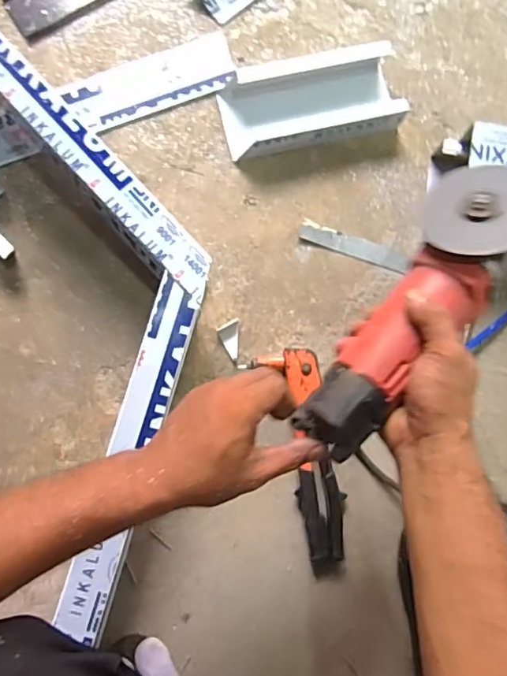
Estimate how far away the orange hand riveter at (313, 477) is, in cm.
64.3
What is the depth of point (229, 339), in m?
0.671
